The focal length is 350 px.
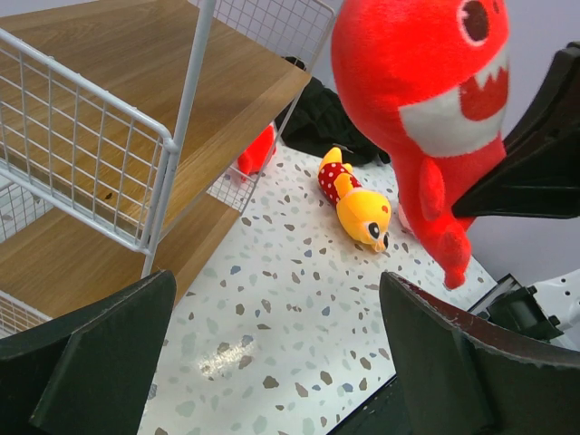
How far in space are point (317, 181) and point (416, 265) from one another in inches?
10.10

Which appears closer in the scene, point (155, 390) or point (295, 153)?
point (155, 390)

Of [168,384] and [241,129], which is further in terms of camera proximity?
[168,384]

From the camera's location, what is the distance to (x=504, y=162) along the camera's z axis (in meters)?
0.236

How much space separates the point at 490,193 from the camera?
0.804 ft

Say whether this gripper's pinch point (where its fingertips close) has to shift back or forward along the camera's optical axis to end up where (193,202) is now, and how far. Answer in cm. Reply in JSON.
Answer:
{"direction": "forward", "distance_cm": 6.7}

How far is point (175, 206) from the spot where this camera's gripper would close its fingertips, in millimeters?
86

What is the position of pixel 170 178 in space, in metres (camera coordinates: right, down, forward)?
(-0.054, -0.018, 0.152)

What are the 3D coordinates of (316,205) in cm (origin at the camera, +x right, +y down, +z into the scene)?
(3.9, -2.9, 67.3)

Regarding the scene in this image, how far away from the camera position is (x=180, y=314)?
42.0cm

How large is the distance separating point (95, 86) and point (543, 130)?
0.250 m

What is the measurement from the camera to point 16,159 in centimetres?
17.8

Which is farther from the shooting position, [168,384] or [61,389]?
[168,384]

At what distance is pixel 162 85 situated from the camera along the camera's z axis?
0.882 feet

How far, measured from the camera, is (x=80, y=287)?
37.6 cm

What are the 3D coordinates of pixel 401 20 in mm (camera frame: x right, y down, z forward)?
(51, -97, 170)

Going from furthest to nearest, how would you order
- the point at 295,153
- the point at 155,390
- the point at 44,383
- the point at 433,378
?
the point at 295,153, the point at 155,390, the point at 433,378, the point at 44,383

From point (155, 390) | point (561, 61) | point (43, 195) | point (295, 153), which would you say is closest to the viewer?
point (43, 195)

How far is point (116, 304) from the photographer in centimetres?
10.2

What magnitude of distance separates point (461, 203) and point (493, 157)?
1.52 inches

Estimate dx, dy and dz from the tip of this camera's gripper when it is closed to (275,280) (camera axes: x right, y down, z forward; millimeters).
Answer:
(-21, 63, 366)

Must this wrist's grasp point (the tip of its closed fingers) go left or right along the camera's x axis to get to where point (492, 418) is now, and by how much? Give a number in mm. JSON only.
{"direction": "right", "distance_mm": 45}

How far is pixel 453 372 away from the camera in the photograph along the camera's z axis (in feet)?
0.266

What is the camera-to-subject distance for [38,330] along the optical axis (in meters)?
0.084

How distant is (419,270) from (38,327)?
670 millimetres

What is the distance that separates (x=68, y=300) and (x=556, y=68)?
1.518 feet

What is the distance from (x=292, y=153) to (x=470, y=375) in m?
0.700
